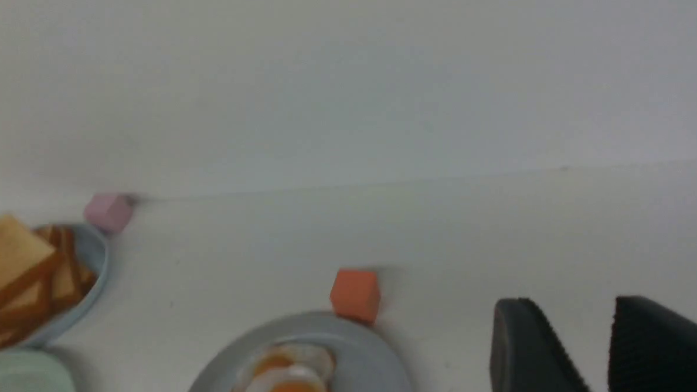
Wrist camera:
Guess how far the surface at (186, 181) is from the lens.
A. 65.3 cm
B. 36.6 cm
A
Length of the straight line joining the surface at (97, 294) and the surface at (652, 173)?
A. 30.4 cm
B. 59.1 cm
B
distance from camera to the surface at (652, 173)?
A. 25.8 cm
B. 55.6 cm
B
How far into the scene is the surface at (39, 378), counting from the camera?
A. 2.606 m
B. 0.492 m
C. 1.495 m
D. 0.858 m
B
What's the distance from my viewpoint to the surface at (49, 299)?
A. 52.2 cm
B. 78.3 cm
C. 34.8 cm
A
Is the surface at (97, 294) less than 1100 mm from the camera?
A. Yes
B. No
A
